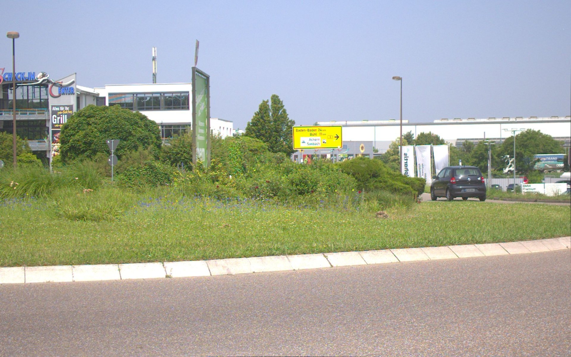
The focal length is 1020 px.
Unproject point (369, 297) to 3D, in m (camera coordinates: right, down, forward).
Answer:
(0.84, 1.20, 9.99)

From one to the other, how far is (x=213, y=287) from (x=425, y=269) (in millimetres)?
2920

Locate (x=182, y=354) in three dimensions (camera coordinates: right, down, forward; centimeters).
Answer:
(-74, 130, 742)

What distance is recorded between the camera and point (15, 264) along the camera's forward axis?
11282 mm

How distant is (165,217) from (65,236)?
2664 mm

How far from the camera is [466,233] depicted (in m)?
15.4

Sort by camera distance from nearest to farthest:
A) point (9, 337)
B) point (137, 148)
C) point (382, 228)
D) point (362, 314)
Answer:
point (9, 337), point (362, 314), point (382, 228), point (137, 148)

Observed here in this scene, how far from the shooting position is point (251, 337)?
797 centimetres

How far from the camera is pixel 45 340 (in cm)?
796

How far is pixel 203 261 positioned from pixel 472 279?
10.0ft

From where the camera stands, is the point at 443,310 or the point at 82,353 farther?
the point at 443,310

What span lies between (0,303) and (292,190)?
10.6 metres

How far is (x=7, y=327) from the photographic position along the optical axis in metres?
8.36

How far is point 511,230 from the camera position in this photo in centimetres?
1597

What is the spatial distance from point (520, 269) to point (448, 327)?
4.03m

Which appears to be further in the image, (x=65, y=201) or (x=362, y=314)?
(x=65, y=201)

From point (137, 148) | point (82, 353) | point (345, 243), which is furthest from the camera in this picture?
point (137, 148)

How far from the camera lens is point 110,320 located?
28.7 ft

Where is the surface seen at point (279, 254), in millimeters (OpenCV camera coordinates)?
(-43, 946, 12245)

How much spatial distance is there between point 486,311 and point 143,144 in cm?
5108

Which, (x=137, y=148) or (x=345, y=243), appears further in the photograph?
(x=137, y=148)

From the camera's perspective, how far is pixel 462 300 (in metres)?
10.1

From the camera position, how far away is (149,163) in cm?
5679
